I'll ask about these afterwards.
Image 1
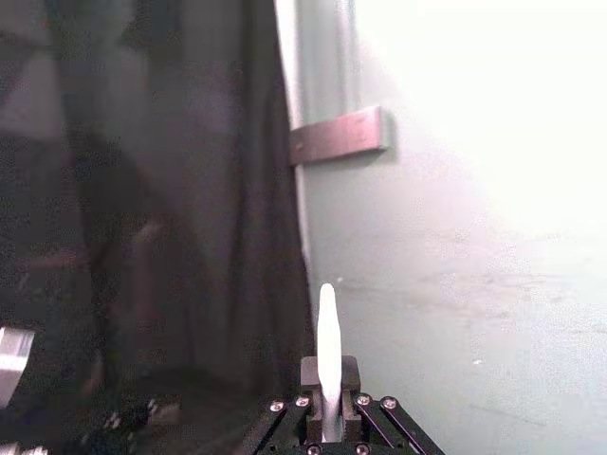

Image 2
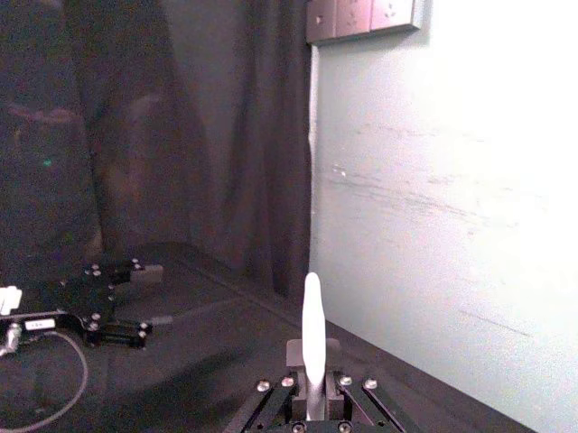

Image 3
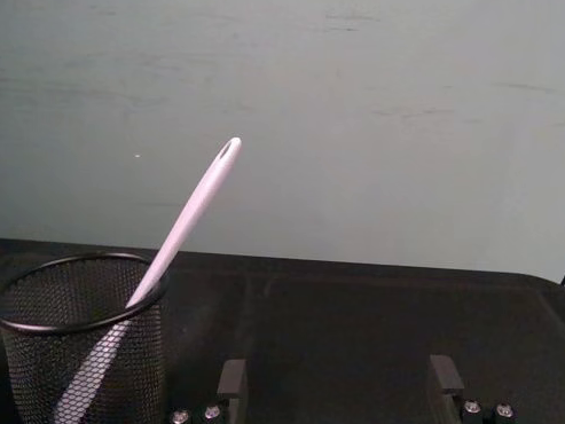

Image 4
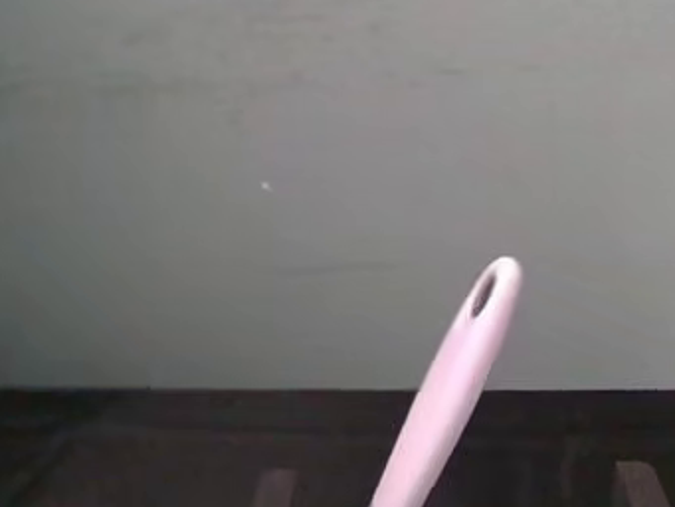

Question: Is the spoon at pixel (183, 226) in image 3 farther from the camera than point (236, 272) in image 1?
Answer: No.

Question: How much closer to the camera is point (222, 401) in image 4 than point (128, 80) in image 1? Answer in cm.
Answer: 33.2

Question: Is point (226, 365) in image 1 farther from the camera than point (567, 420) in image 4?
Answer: Yes.

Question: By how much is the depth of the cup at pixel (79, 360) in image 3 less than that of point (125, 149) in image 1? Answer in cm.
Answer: 58.6

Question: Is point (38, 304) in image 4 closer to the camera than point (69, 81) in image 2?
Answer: No.

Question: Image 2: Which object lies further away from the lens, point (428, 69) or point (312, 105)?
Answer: point (312, 105)

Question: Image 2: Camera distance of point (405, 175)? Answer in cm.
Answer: 75.2

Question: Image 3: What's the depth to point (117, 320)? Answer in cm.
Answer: 22.6

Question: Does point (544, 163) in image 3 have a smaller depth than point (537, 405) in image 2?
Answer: No.

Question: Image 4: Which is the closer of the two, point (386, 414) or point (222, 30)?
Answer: point (386, 414)

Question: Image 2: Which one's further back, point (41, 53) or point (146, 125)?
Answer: point (146, 125)

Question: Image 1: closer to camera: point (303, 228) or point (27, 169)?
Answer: point (27, 169)

